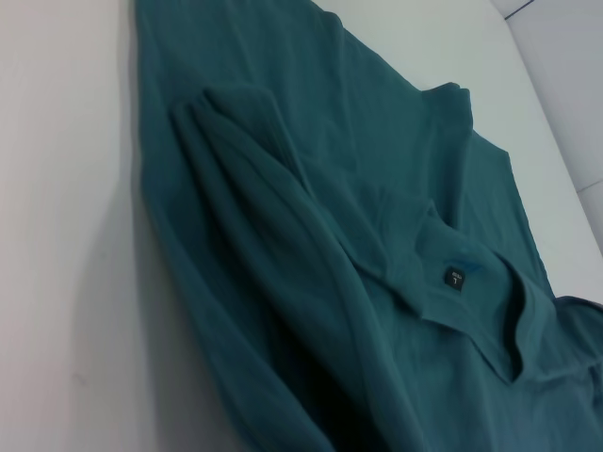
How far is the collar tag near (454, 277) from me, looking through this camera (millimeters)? Approximately 389 mm.
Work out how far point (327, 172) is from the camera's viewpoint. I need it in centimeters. Approximately 33.3 cm.
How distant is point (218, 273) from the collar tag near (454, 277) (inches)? Approximately 8.0 in.
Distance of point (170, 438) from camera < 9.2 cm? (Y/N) N.
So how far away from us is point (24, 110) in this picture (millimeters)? Approximately 214 mm.
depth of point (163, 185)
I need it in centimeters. Approximately 24.6 cm.
